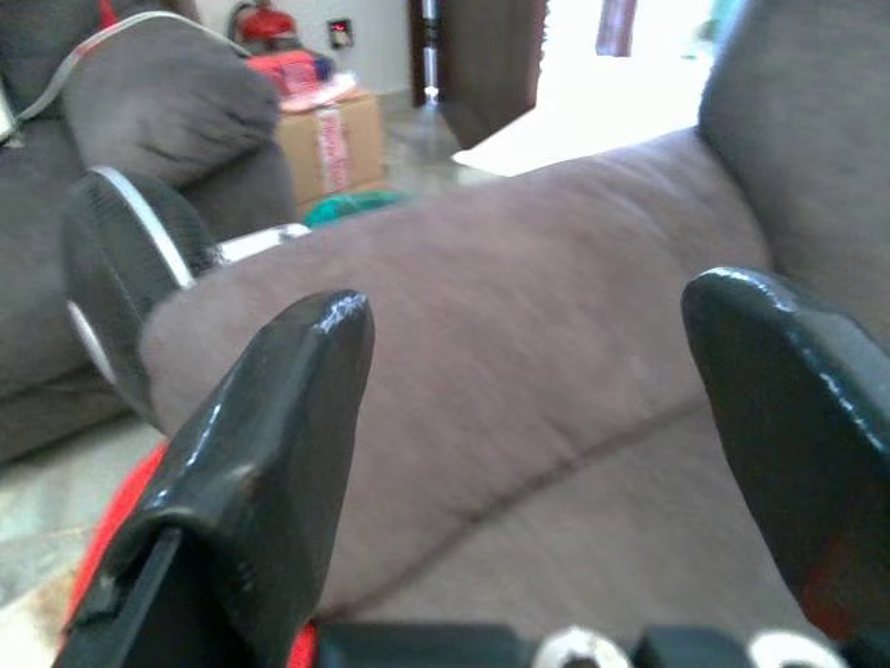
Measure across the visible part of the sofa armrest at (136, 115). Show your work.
True span ≈ 26.8 cm
Opposite edges: (78, 145), (242, 63)
Span in the image = √((242 − 78)² + (145 − 63)²) = 183 px
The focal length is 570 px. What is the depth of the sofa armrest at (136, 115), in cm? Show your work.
Distance = focal length × true span ÷ span in the image = 570 × 26.8 ÷ 183 = 83.5 cm
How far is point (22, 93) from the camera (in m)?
1.011
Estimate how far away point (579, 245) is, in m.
0.483
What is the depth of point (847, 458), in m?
0.061
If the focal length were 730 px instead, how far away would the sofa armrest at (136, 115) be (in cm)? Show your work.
Distance = focal length × true span ÷ span in the image = 730 × 26.8 ÷ 183 = 106.9 cm
